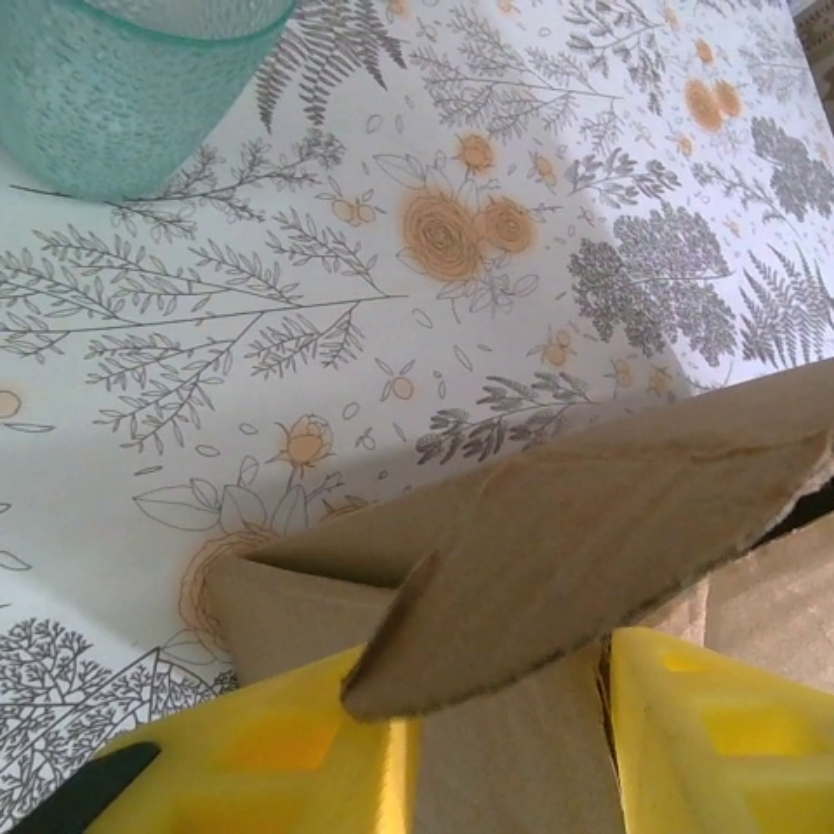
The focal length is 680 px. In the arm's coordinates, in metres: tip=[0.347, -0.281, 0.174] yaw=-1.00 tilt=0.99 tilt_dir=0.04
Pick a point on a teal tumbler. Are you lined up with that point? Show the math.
Teal tumbler: at (101, 94)
Spot straight below the gripper: (212, 667)
Gap right in the picture ≈ -0.064 m
Gap up in the picture ≈ 0.129 m
Picture right, in the arm's axes = (cos(yaw), sin(yaw)) = (cos(-1.00), sin(-1.00)) = (0.540, -0.841)
Picture up, in the arm's axes = (-sin(yaw), cos(yaw)) = (0.841, 0.540)
Move = gap right * picture right + gap up * picture up = -0.064 * (0.540, -0.841) + 0.129 * (0.841, 0.540) = (0.074, 0.123) m
Target = tip + move = (0.347, -0.281) + (0.074, 0.123) = (0.421, -0.158) m
Distance to move = sqrt(0.074^2 + 0.123^2) = 0.144 m
Lined up (within 0.02 m)? 0.144 >= 0.02, so no
